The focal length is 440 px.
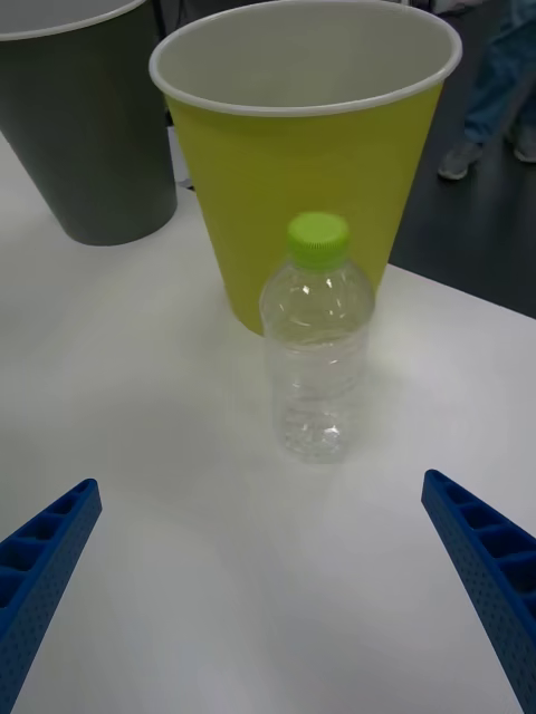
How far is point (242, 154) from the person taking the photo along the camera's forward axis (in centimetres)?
26.5

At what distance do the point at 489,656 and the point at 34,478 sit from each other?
0.356 m

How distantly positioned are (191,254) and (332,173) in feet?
0.949

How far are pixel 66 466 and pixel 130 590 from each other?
0.394 feet

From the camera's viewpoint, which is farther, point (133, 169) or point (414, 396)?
point (133, 169)

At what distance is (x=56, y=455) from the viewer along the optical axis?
0.374 meters

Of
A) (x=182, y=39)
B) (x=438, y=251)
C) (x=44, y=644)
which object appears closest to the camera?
(x=44, y=644)

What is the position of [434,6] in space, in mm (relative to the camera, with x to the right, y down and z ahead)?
(1231, -2550, 3116)

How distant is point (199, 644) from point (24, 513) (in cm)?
17.2

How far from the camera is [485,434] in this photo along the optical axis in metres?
0.360

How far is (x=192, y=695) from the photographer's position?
0.871ft

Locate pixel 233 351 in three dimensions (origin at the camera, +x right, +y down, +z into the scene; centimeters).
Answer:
(-2.9, -0.9, 43.1)

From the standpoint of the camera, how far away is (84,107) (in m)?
0.409

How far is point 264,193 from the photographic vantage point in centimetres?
28.6

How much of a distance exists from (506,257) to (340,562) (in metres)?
1.674

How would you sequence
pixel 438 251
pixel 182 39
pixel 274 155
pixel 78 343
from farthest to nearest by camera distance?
1. pixel 438 251
2. pixel 78 343
3. pixel 182 39
4. pixel 274 155

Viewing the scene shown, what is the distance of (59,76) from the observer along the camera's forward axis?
38.1 centimetres

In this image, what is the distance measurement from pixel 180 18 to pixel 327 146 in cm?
252.2

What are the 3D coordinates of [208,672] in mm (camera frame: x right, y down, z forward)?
(-35, 196, 272)

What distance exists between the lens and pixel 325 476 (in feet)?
1.143

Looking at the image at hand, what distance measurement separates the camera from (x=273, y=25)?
36.2cm

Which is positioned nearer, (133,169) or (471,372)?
(471,372)

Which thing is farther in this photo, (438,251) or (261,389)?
(438,251)
